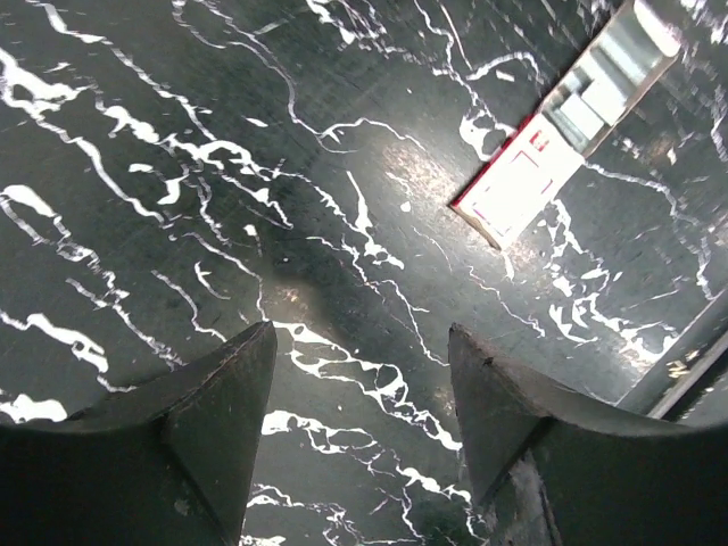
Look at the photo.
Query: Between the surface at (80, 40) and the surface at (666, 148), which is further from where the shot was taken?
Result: surface at (666, 148)
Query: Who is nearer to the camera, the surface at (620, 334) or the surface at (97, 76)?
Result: surface at (97, 76)
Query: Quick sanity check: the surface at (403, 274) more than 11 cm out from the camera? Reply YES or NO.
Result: YES
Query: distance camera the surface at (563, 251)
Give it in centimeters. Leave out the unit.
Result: 27.2
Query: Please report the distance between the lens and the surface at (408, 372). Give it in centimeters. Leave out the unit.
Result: 28.0
